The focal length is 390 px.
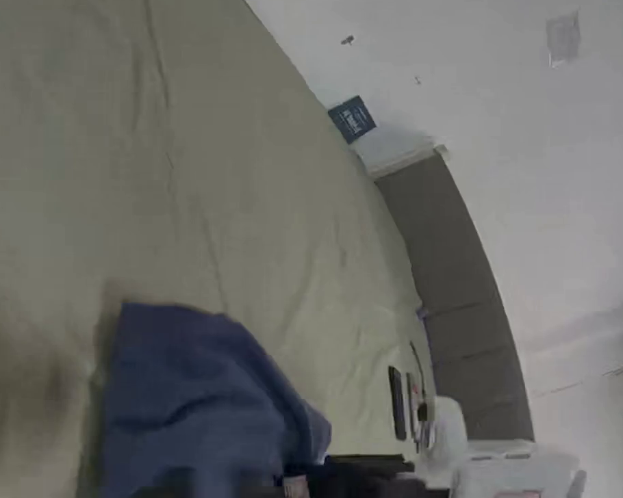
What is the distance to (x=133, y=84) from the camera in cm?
27.0

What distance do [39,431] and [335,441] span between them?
1.138 feet

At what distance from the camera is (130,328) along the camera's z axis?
0.17 m

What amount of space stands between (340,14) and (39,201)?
3.829ft

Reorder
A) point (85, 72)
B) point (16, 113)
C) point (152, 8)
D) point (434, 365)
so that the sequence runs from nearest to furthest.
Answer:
point (16, 113)
point (85, 72)
point (152, 8)
point (434, 365)

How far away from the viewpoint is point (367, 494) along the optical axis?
0.720 ft

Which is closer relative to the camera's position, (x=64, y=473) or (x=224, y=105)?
(x=64, y=473)

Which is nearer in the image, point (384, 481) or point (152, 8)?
point (384, 481)

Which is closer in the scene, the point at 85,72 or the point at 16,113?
the point at 16,113

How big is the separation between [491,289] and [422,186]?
1.588ft

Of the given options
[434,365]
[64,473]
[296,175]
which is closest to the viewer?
[64,473]

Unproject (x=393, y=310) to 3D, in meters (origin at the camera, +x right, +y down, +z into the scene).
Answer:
(0.203, 0.145, 0.939)

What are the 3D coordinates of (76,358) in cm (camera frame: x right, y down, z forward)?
(-10.4, 4.7, 14.6)

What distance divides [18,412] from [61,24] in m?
0.26

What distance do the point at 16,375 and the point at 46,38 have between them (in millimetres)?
218

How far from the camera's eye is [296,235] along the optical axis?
48.2 centimetres

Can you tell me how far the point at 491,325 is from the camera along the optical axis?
44.74 inches

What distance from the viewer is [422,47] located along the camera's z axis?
47.30 inches

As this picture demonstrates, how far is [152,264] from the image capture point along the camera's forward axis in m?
0.22

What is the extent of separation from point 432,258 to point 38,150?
4.208 feet

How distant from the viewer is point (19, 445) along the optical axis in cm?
10.3

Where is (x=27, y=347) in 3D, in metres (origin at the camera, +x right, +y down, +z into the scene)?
(-0.114, 0.037, 0.124)

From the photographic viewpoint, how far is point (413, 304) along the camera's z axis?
45.90 inches
